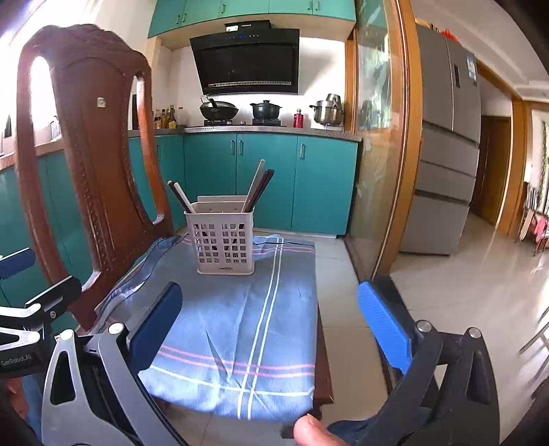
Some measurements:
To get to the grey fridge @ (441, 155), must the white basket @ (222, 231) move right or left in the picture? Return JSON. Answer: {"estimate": "right"}
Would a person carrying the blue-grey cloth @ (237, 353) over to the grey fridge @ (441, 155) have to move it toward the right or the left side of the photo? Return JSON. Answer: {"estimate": "right"}
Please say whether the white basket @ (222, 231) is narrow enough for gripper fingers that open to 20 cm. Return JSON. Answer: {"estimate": true}
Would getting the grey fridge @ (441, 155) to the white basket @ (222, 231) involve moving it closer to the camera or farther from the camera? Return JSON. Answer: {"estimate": "closer"}
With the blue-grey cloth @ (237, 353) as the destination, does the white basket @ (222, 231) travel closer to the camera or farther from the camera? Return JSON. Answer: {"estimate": "closer"}
